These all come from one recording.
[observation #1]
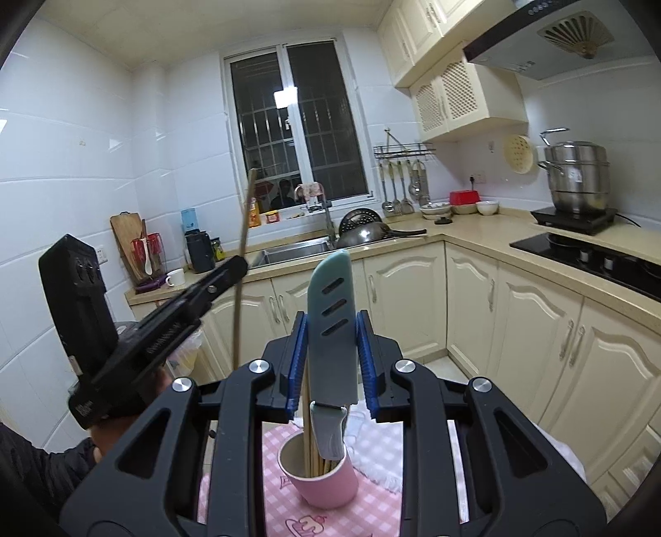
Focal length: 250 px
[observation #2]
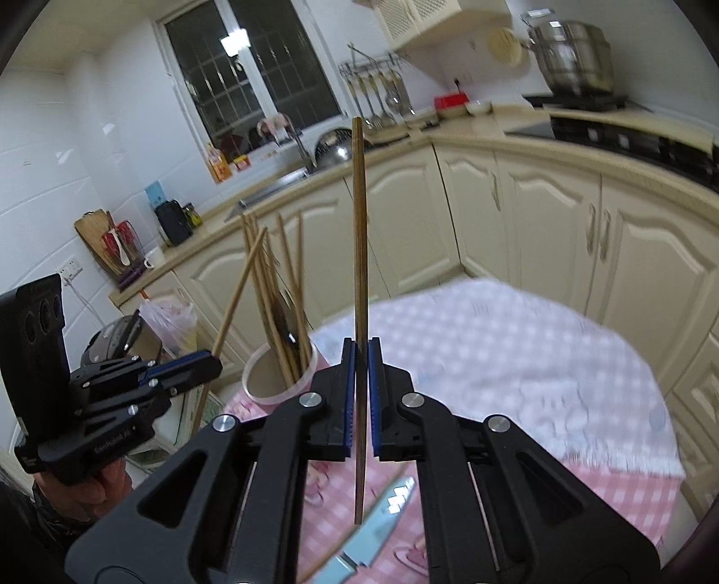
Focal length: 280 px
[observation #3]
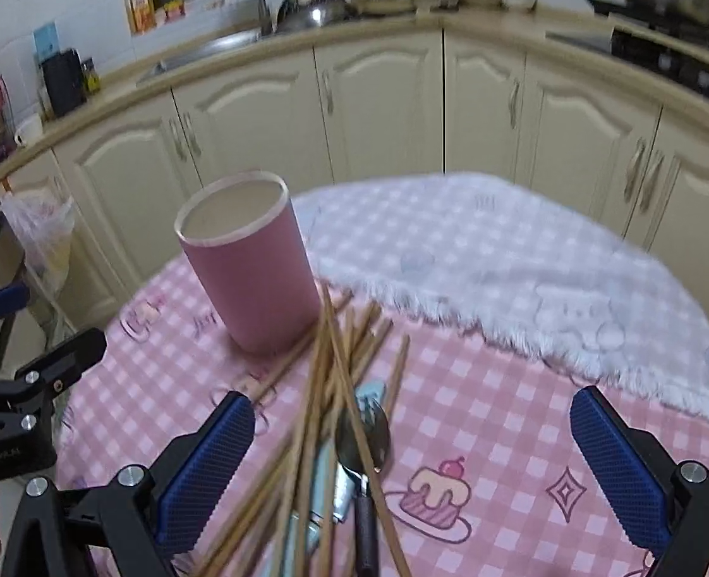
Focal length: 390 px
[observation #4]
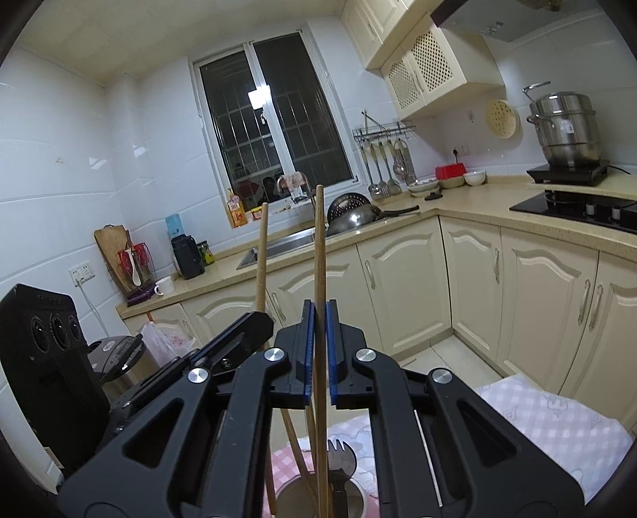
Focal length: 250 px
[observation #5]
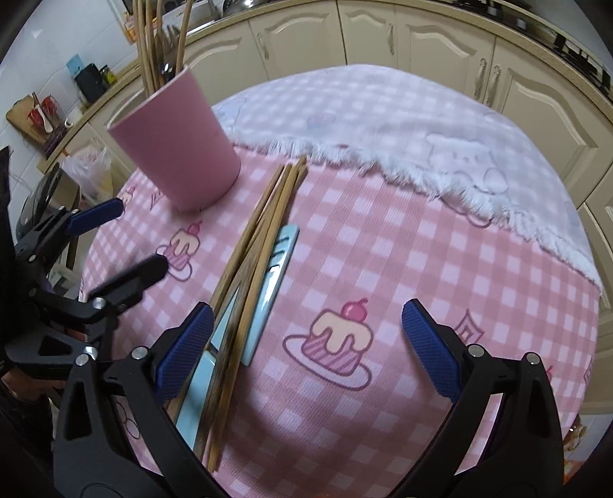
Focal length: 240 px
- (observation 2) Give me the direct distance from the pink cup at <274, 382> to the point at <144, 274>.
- roughly 1.25 m
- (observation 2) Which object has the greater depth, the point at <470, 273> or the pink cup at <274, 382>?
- The farther one is the point at <470, 273>.
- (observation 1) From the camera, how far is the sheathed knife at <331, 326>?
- Maybe 0.11 m.
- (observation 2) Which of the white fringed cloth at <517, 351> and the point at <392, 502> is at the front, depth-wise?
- The point at <392, 502> is nearer.
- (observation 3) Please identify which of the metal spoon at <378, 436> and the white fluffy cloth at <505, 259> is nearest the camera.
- That's the metal spoon.
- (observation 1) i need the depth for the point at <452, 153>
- 1.67 m, roughly.
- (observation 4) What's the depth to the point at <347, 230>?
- It's roughly 1.15 m from the lens.
